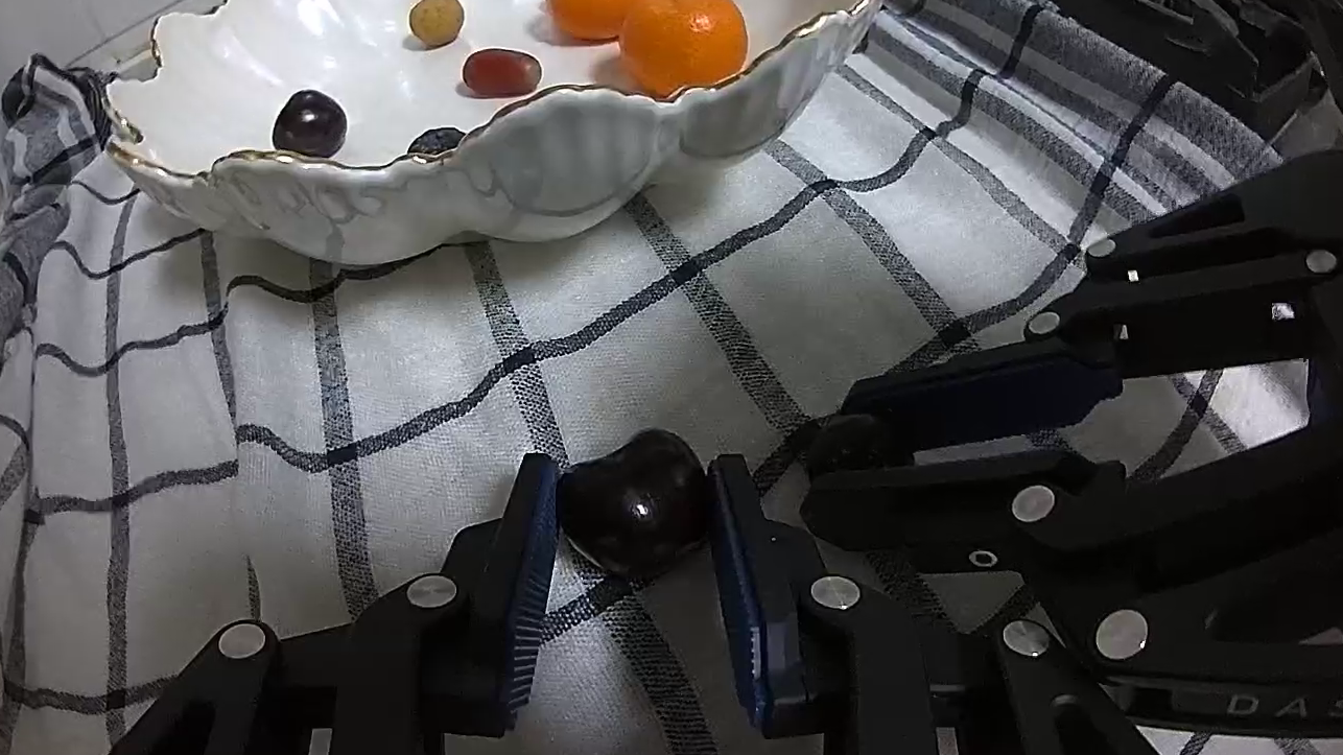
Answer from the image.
What would you say the width of the dark cherry near (636,505) is (millimetres)? No need to be exact. Answer in JSON.
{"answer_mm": 28}
What's the as-the-crow-flies distance from the white scalloped bowl near (543,166) to the dark cherry near (636,505) (millimetres)? No need to be exact. Answer in JSON.
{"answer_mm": 67}
Report the depth value at the white scalloped bowl. Measure in millimetres. No need to be exact. Answer in JSON.
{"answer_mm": 124}
